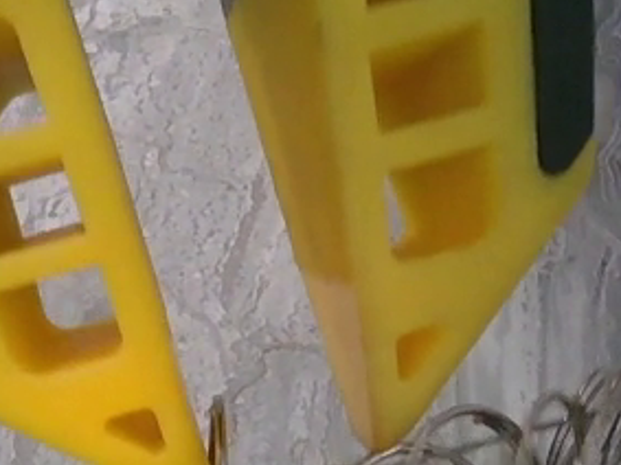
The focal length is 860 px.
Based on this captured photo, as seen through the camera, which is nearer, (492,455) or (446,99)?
(446,99)

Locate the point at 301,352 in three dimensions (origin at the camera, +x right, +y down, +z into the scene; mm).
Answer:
(-3, 36, 262)

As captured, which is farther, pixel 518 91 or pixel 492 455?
pixel 492 455

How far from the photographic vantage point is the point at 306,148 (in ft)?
0.302

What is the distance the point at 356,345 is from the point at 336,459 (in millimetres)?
171

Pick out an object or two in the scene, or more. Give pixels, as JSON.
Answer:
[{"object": "keyring", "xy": [213, 459]}]

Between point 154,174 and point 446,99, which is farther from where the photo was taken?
point 154,174

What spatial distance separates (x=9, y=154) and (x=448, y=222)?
0.045m

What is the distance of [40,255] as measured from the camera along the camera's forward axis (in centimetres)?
7.5

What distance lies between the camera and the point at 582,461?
26.1 cm

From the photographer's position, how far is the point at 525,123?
0.084 metres

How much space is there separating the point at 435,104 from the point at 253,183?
0.642 feet

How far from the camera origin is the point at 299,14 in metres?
0.081

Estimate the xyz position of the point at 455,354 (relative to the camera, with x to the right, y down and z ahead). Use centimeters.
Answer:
(1.5, 1.3, 9.2)

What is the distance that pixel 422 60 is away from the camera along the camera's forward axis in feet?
0.277

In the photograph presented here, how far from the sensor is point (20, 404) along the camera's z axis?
0.080m

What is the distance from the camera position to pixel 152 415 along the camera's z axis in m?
0.086

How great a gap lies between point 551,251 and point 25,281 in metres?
0.232
